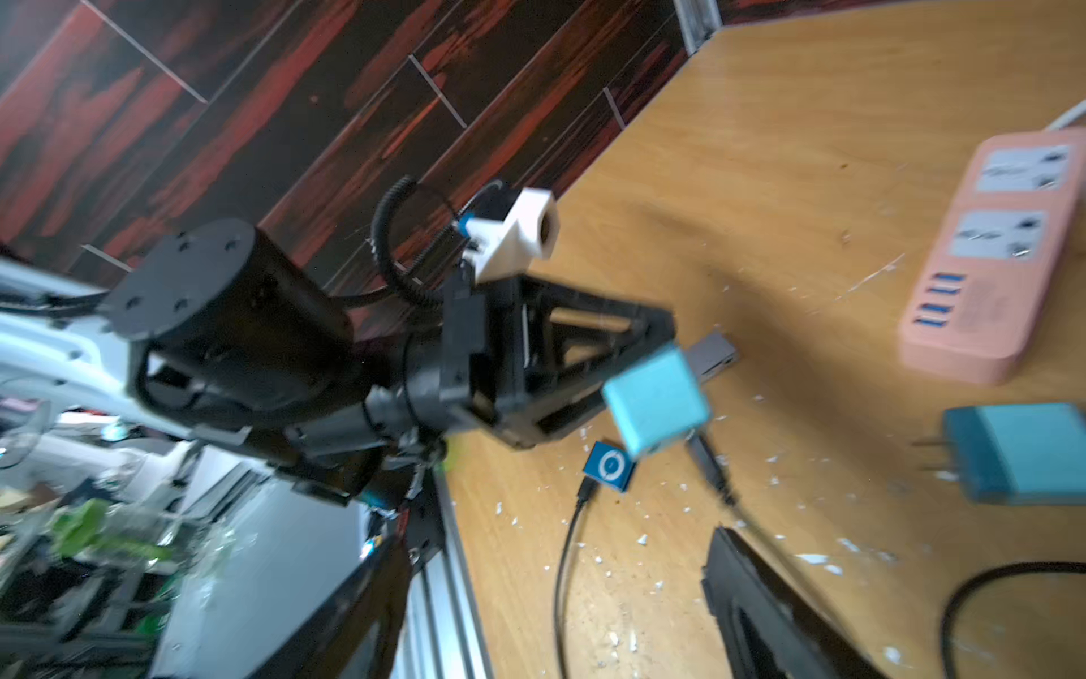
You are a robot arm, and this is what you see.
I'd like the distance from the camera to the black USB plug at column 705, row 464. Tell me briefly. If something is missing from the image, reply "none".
It's roughly 282 mm from the lens.

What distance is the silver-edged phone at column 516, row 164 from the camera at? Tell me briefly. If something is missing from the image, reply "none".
none

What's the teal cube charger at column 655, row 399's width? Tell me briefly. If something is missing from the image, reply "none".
Close to 35 mm.

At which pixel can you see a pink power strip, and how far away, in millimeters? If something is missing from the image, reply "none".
column 994, row 259, 218 mm

